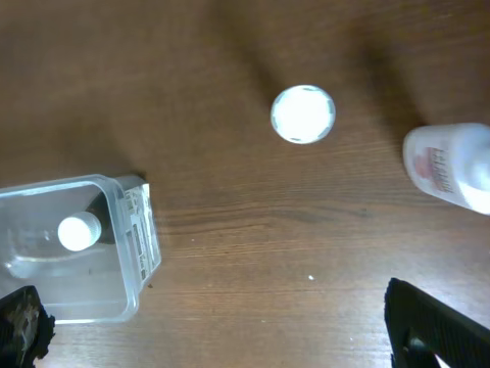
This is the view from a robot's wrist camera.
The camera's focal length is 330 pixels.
If the camera pans steadily, which direction, left or right, makes the white cap at pixel column 79, row 228 drop out of view soonest?
Right.

If a robot misplaced the white bottle at pixel column 464, row 167 onto the white cap at pixel column 79, row 228's location, which direction in the image fixes it, left or right?
Right.

When handing tools across in bottom-to-top image order, which of the white cap at pixel column 79, row 228 or the white bottle at pixel column 464, row 167 passes over first?
The white cap.

